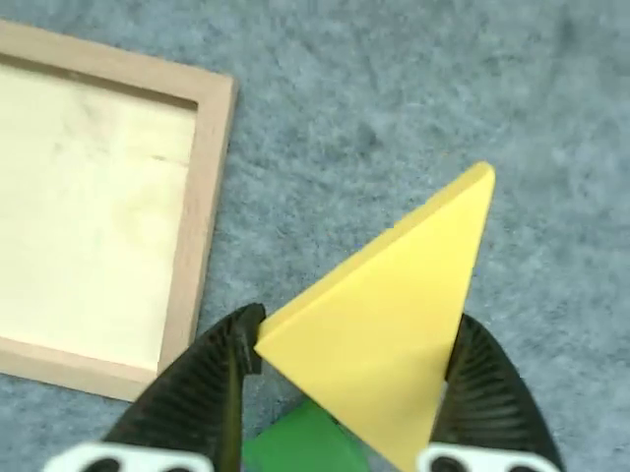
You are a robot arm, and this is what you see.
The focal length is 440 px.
Prompt: distance from camera to the spot at pixel (402, 131)? (in cm) No need to be exact. Don't use digits.
Response: Fifteen centimetres.

Prompt: distance from camera to the spot at pixel (99, 385)? (in cm) No need to be exact. Don't use digits.
Response: Sixteen centimetres.

Prompt: distance from camera to the spot at pixel (467, 30)? (in cm) No need to be exact. Don't use digits.
Response: Fourteen centimetres.

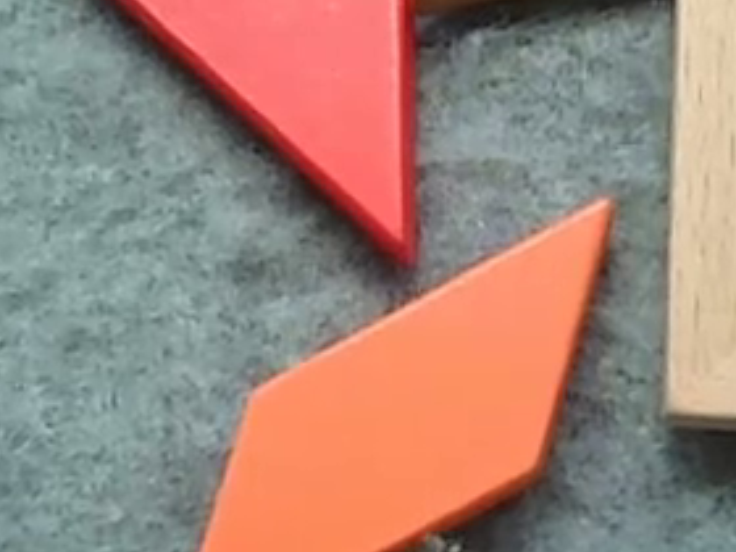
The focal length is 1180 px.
Prompt: distance from camera to the spot at pixel (653, 1)? (in cm) No need to be exact. Don't use digits.
Response: Sixteen centimetres.

Prompt: distance from camera to the spot at pixel (106, 201)? (in cm) No need to be exact. Don't use digits.
Response: Sixteen centimetres.

Prompt: distance from camera to the spot at pixel (495, 364)? (in cm) No need to be exact. Don't use digits.
Response: Fourteen centimetres.

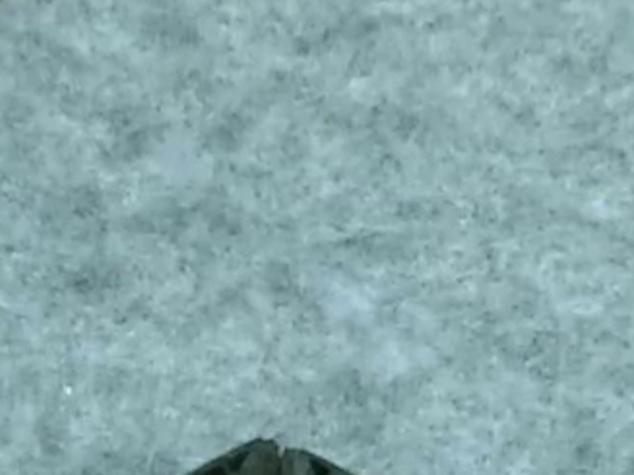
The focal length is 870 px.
Prompt: distance from camera to the spot at pixel (148, 371)? (in cm) No need to be exact. Don't use digits.
Response: Fourteen centimetres.

Prompt: distance from camera to the spot at pixel (600, 278)? (in cm) No need to be exact. Don't use digits.
Response: Fourteen centimetres.

Prompt: distance from camera to the spot at pixel (173, 0)? (in cm) No need to be exact. Don't use digits.
Response: Sixteen centimetres.

